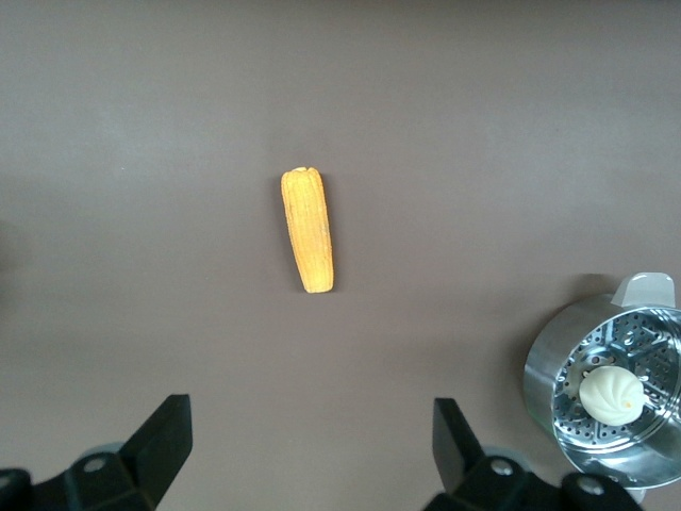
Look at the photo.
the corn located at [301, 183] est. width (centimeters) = 4.6
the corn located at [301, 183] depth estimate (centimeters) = 48.5
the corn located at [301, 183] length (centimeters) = 15.1
